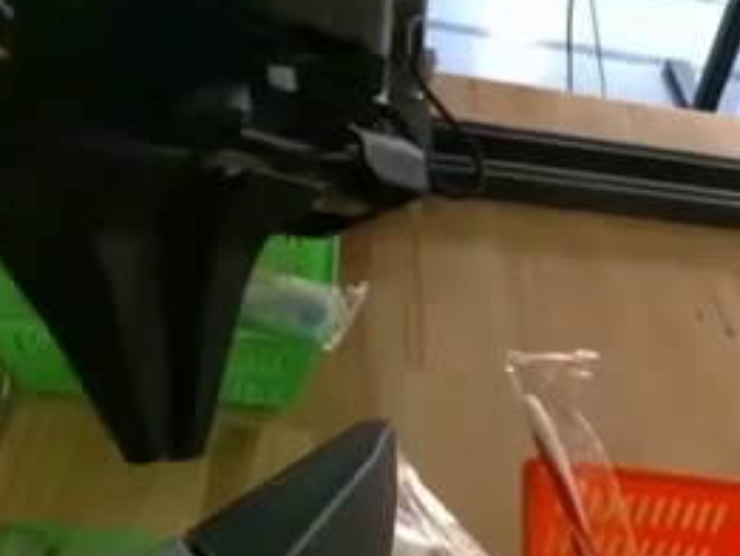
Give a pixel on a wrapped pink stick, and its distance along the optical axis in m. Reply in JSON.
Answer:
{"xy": [582, 526], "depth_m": 0.354}

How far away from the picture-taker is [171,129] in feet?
0.783

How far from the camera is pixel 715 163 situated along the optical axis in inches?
26.52

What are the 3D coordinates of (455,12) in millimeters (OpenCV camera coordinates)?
(286, -862, 2986)

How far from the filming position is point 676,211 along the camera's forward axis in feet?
2.063

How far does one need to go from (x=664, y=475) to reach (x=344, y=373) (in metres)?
0.178

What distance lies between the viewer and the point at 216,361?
0.245 meters

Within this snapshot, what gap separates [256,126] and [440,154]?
0.387 metres

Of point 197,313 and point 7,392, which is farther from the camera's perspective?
point 7,392

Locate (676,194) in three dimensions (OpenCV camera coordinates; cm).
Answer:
(22.0, -6.0, 63.2)

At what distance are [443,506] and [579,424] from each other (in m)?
0.080

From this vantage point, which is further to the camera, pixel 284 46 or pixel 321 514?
pixel 284 46

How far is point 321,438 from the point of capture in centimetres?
44.4

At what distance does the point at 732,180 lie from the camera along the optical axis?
2.186 feet

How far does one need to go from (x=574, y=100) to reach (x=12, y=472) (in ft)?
1.674

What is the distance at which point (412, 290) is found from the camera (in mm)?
538

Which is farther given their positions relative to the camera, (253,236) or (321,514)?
(253,236)

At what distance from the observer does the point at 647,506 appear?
379mm
